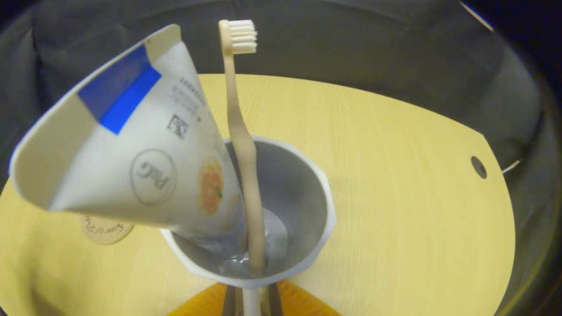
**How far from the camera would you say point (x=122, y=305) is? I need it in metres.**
0.107 metres

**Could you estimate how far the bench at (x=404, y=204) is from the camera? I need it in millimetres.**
220 millimetres

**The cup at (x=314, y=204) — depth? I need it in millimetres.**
107 millimetres

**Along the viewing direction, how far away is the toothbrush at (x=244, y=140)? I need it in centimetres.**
10.1 centimetres

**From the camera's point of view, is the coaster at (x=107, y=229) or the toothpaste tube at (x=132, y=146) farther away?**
the coaster

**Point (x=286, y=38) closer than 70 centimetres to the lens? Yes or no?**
yes

